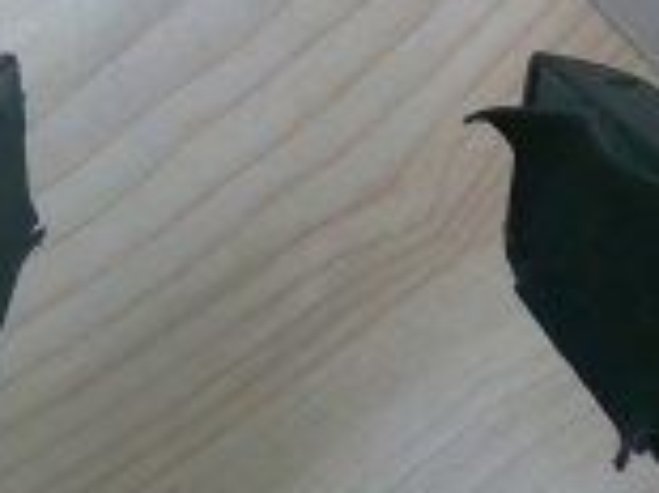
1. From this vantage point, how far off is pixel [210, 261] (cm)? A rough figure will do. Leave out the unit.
17
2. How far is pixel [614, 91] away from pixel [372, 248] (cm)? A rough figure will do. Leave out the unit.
8
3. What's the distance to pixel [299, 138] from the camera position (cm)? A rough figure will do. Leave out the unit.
18
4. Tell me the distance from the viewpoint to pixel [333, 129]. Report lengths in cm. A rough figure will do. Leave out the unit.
18
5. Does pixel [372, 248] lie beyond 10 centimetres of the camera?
yes
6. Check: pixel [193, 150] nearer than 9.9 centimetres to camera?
no
